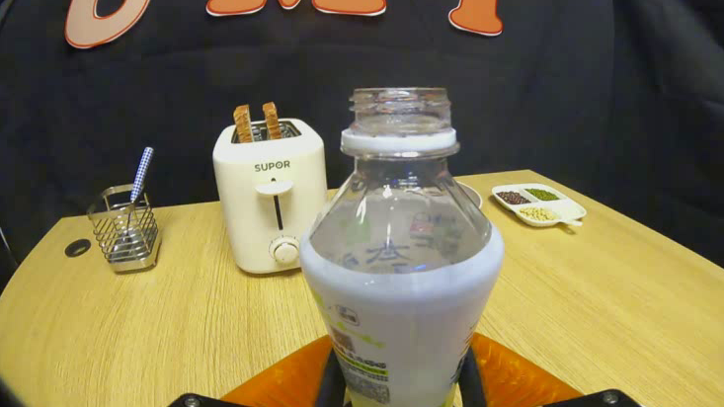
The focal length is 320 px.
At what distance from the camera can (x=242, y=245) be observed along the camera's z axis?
1.019ft

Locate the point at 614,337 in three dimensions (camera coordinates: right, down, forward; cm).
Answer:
(24.0, 15.4, 21.8)

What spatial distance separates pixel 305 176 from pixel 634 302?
1.297ft

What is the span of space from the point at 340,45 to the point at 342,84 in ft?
0.268

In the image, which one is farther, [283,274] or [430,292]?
[283,274]

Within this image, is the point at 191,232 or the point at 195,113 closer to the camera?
the point at 191,232

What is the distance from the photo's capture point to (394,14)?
50.2 cm

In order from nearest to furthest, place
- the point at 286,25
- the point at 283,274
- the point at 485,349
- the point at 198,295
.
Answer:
the point at 485,349
the point at 198,295
the point at 283,274
the point at 286,25

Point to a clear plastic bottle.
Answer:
(401, 277)

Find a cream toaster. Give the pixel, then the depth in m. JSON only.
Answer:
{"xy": [270, 198], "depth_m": 0.287}

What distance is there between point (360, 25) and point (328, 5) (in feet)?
0.238

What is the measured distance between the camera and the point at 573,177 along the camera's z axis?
2.788 feet

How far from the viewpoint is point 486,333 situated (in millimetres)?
253

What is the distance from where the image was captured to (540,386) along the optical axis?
80mm

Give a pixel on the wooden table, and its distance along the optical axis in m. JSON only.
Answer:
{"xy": [157, 326], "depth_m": 0.243}

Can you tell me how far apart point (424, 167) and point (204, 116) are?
52.1 cm

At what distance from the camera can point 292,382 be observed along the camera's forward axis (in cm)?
9.8

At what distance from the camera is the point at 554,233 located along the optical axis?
415mm

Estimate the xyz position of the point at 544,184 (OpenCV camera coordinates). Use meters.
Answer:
(0.391, -0.048, 0.617)

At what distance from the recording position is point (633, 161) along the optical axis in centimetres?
72.3

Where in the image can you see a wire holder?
(124, 229)
